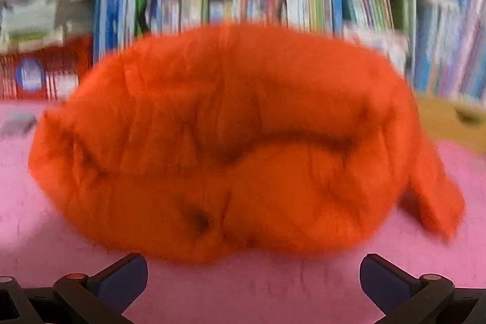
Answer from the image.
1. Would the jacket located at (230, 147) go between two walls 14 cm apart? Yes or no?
No
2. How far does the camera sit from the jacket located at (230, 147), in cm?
29.5 cm
